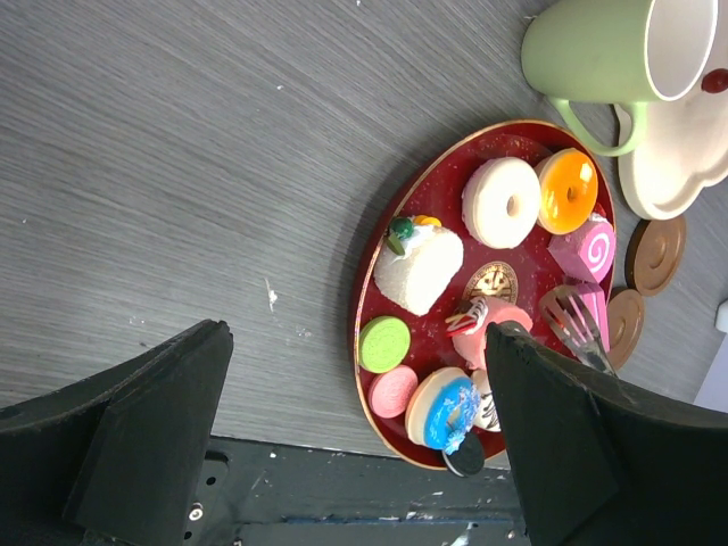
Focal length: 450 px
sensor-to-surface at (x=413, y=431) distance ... 34.6 cm.
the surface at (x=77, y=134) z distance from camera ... 21.1 cm.
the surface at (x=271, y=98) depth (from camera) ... 25.3 cm.
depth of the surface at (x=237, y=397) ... 29.1 cm.
